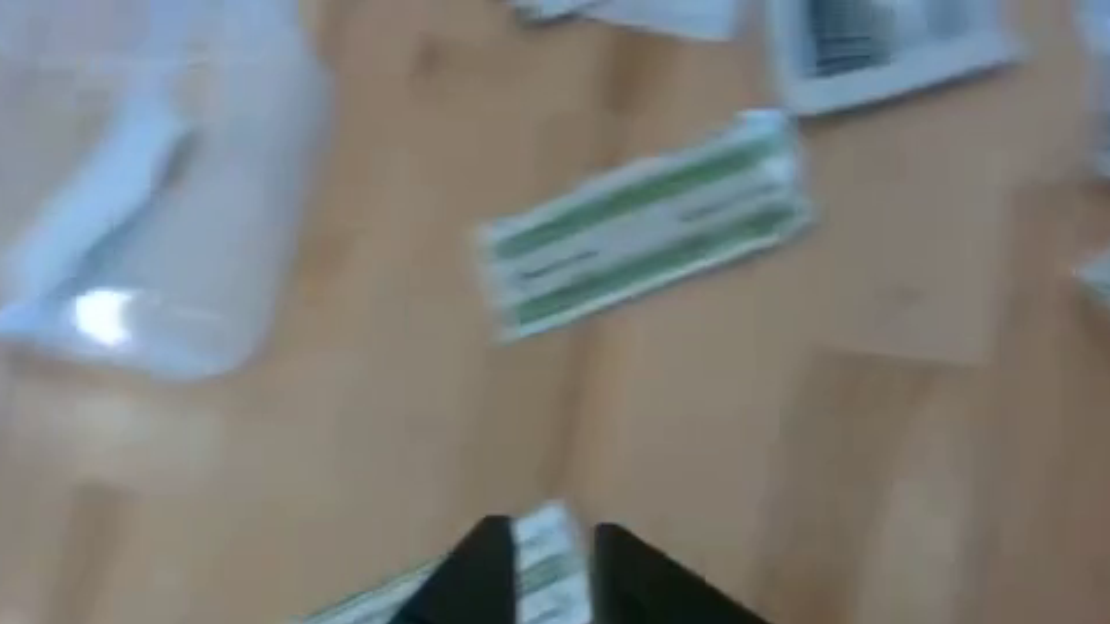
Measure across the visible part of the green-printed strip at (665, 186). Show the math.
Real span: about 8.8 cm
Edge pixels: (496, 249), (782, 143)
Span in the image = sqrt((782 - 496)^2 + (249 - 143)^2) = 305 px
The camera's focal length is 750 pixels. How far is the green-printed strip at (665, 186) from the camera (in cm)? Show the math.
Distance = focal length * real span / span in the image = 750 * 8.8 / 305 = 21.6 cm
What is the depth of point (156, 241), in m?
0.27
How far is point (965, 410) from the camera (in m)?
0.18
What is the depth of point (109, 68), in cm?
30.3
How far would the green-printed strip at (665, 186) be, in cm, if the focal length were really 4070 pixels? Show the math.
Distance = focal length * real span / span in the image = 4070 * 8.8 / 305 = 117.4 cm
